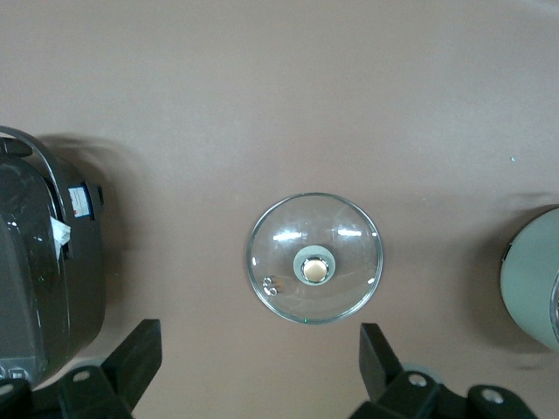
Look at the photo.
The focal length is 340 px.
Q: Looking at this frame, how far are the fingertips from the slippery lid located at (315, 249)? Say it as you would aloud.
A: Forty-one centimetres.
